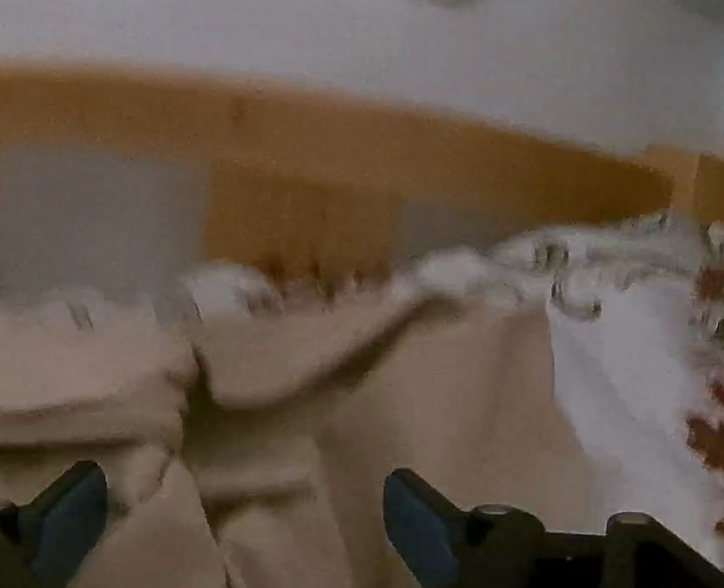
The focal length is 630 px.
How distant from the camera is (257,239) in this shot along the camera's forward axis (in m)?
0.399

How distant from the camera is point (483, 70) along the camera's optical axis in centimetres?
46.2

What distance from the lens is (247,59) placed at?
0.422m

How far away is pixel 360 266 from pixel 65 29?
26.9 centimetres

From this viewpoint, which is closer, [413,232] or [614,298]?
[614,298]

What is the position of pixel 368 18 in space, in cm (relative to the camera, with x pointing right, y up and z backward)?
(1.1, 20.3, -43.4)

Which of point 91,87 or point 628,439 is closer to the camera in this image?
point 628,439

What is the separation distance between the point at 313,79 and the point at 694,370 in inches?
12.53

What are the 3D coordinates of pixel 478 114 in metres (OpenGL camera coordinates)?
(0.093, 0.138, -0.469)

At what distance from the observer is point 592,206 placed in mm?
436

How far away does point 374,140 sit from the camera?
1.303 ft

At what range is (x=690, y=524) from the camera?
19.5cm

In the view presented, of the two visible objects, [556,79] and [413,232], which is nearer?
[413,232]

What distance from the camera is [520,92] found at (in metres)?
0.472

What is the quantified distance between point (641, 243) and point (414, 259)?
15.3 centimetres

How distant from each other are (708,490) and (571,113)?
0.358m

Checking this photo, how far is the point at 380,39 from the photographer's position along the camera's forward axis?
44.0 cm

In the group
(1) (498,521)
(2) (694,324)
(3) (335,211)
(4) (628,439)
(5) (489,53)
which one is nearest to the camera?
(1) (498,521)

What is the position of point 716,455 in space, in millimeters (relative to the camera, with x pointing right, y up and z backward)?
(143, -60, -215)

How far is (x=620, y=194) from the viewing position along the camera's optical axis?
17.28 inches

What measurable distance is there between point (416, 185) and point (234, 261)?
129 millimetres

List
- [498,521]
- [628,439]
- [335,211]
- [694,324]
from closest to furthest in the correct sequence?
[498,521] → [628,439] → [694,324] → [335,211]

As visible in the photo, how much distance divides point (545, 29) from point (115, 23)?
33.0 centimetres
